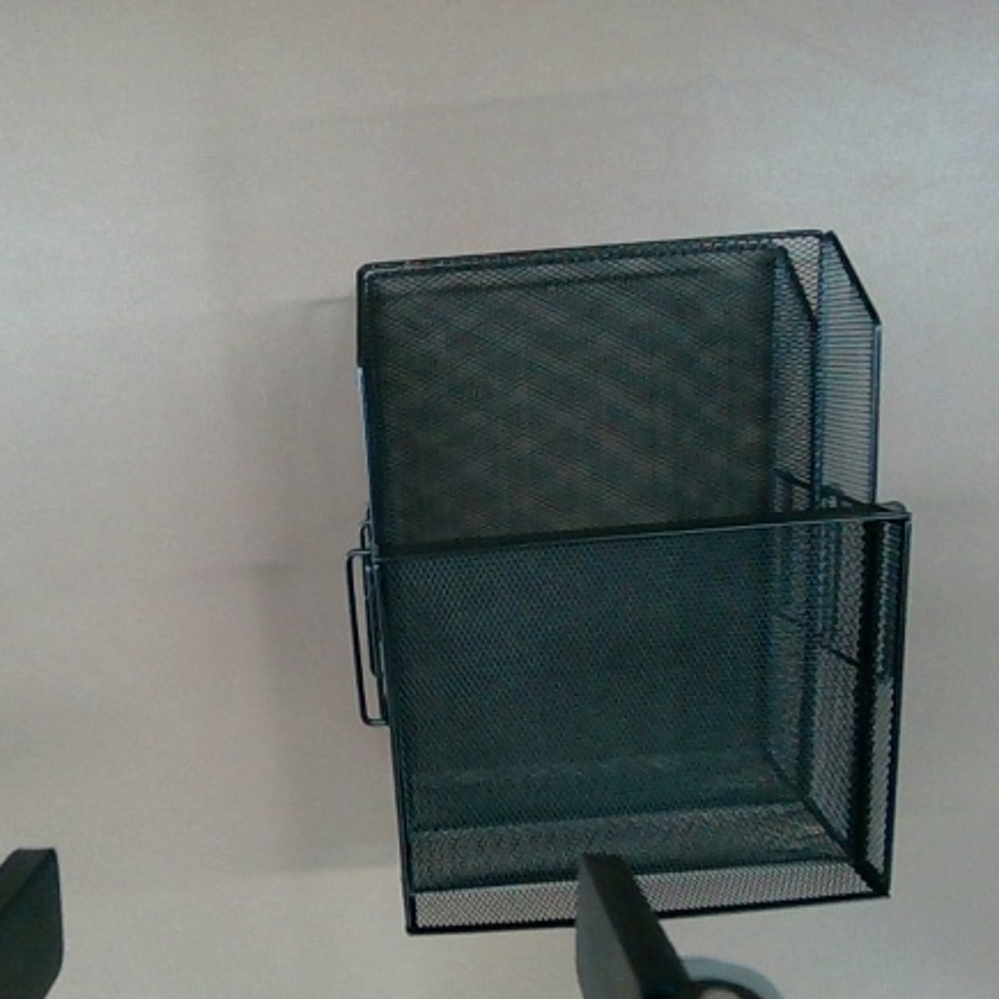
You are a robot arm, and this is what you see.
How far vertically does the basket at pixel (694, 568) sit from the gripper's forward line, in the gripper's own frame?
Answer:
0.006 m up
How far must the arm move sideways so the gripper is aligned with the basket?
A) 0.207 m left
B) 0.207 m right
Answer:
B
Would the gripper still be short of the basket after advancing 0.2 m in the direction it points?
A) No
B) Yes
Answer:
B
